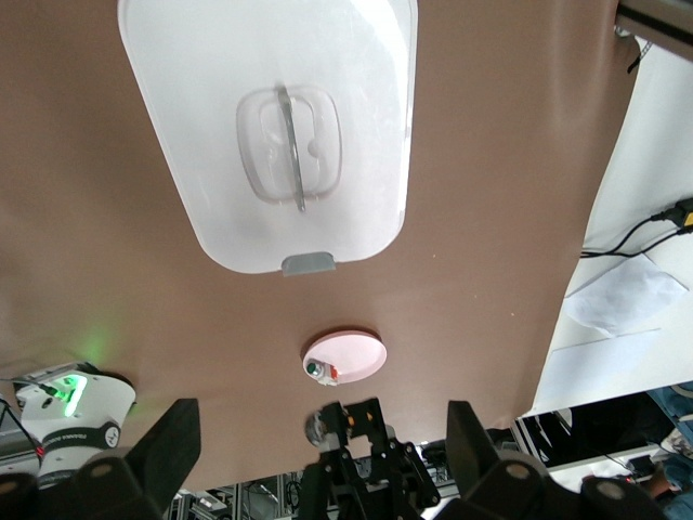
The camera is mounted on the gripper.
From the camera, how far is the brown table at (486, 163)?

0.640 meters.

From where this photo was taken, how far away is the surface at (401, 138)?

0.421 meters.

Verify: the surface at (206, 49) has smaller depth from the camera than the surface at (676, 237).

Yes.

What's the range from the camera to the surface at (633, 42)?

0.538 meters.

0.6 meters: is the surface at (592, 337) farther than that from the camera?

Yes.

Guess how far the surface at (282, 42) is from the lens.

0.340 meters.

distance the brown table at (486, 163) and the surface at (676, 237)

0.507 meters.

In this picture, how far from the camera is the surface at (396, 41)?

0.354 meters.

